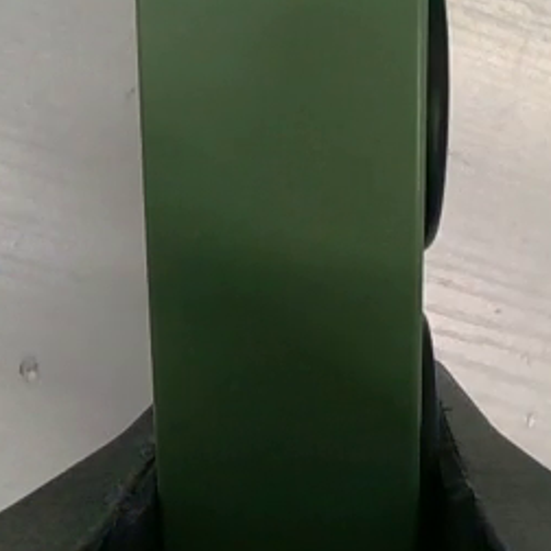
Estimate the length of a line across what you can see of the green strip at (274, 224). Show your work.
Physical span ≈ 2.7 cm
Endpoints: (147, 224), (420, 224)
Span in the image = 420 - 147 = 273 px
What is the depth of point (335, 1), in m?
0.080
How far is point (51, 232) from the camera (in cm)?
17.0
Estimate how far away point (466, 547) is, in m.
0.076
